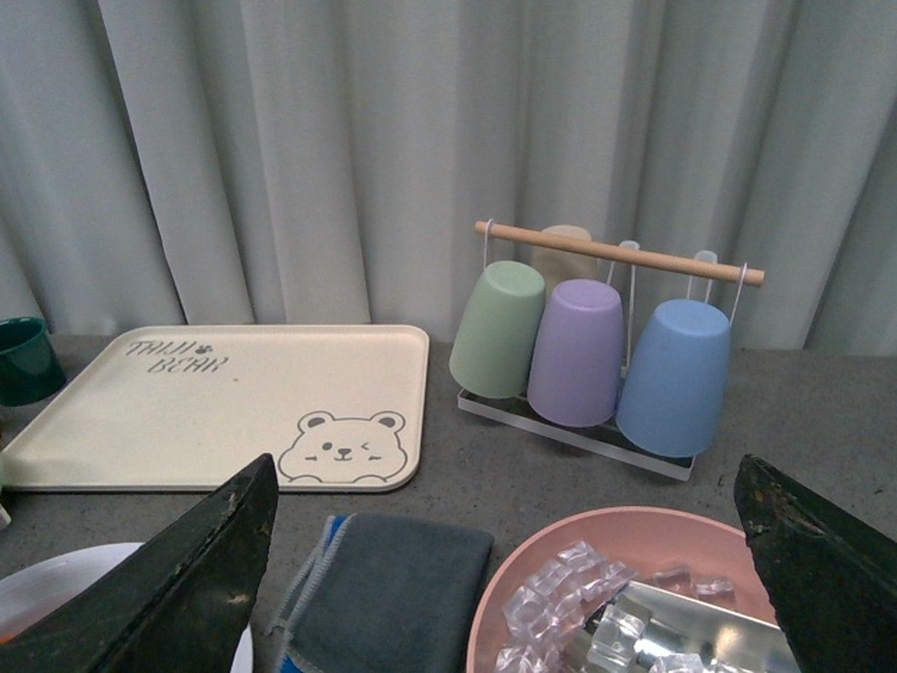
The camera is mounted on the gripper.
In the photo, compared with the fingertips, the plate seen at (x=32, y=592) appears lower.
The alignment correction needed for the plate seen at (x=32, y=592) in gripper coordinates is 29.9cm left and 27.4cm down.
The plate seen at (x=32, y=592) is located 43.9cm from the end effector's fingertips.
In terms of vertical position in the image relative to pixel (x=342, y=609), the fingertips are further up.
